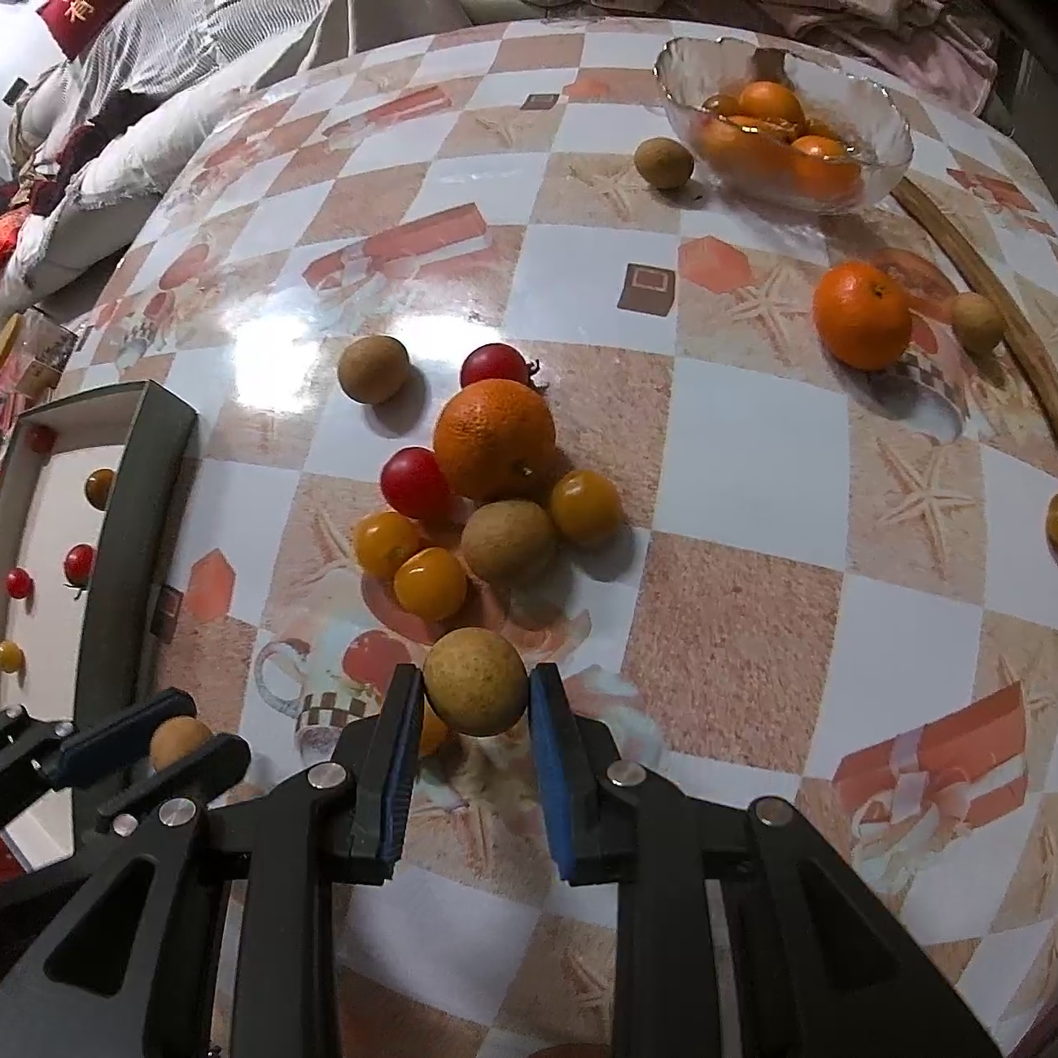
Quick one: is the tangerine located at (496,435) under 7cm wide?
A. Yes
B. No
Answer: A
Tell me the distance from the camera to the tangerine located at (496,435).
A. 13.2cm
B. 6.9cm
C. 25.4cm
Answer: A
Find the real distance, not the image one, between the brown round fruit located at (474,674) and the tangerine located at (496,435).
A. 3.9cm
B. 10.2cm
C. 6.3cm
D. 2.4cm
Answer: C
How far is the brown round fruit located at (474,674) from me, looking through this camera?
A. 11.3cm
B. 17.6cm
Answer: A
